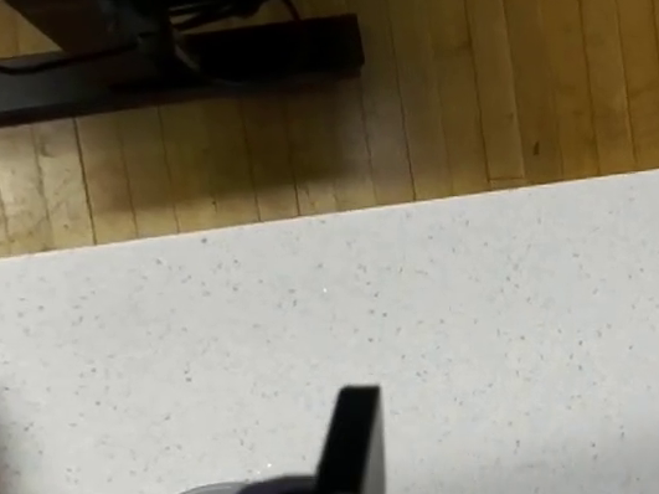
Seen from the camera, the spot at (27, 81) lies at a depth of 1.338 m.
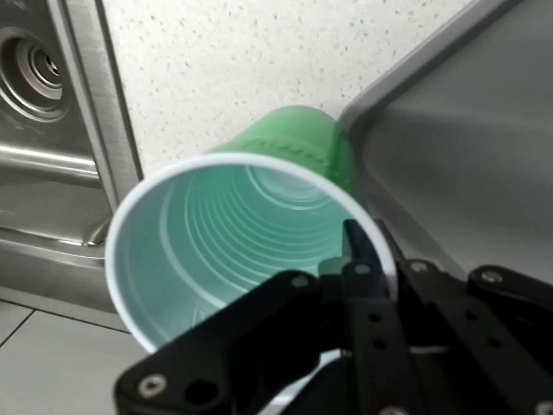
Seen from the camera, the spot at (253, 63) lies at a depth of 0.305 m.
